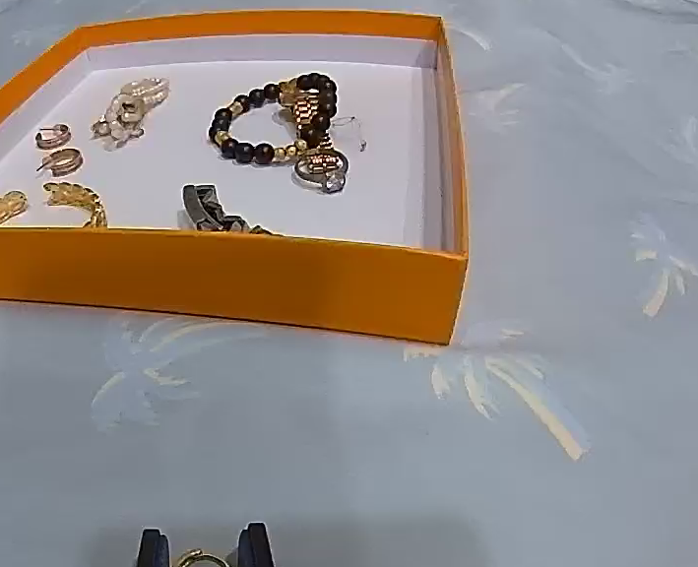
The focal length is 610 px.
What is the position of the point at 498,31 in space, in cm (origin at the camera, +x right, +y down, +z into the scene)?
(9.5, -15.3, 34.0)

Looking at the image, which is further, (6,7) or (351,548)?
(6,7)

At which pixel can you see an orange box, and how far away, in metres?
(162, 285), 0.169 metres

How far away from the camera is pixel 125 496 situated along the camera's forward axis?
0.130 metres

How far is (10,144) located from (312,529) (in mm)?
243

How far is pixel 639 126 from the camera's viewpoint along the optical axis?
282 millimetres

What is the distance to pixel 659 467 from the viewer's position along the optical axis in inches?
5.61

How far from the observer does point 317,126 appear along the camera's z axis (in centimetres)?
24.7

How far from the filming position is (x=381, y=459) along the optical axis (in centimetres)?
14.2

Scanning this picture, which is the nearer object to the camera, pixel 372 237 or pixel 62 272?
pixel 62 272

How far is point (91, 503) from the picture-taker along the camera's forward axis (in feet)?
0.420

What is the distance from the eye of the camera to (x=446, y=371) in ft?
0.538

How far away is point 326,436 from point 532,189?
14.1 cm

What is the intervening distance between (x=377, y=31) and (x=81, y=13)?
0.743 feet

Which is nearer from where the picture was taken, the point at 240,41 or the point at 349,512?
the point at 349,512

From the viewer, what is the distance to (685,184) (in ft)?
0.816

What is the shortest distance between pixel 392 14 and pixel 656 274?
0.190m

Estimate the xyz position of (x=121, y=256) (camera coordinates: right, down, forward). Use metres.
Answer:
(-0.063, -0.009, 0.163)
